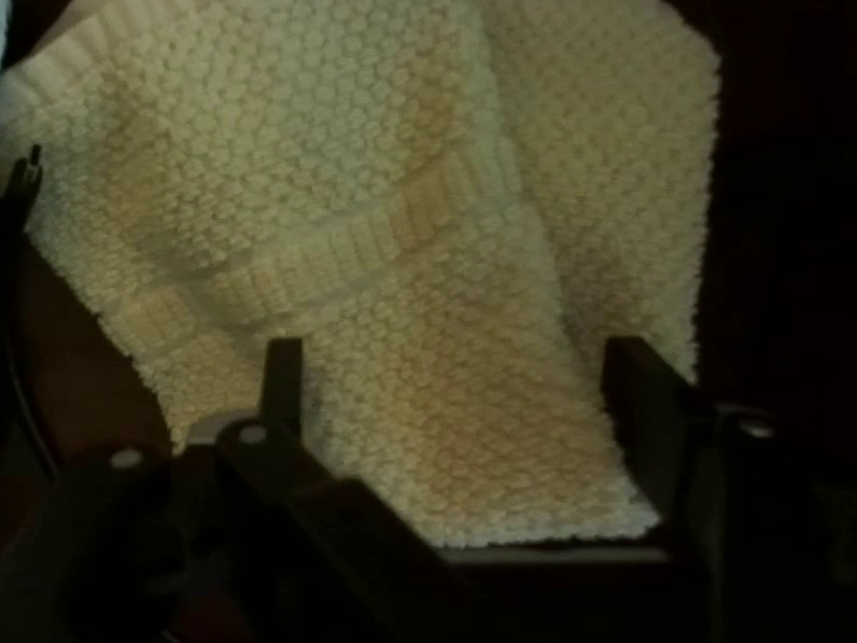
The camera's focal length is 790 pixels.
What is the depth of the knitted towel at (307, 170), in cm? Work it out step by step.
Actual size ≈ 15.1 cm
Opposite edges: (28, 60), (691, 321)
Size in pixels = √((691 − 28)² + (321 − 60)²) = 713 px
Distance = focal length × actual size / size in pixels = 790 × 15.1 / 713 = 16.7 cm
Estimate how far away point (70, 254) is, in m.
0.19
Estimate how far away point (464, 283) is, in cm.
16.6
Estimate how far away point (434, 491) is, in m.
0.17
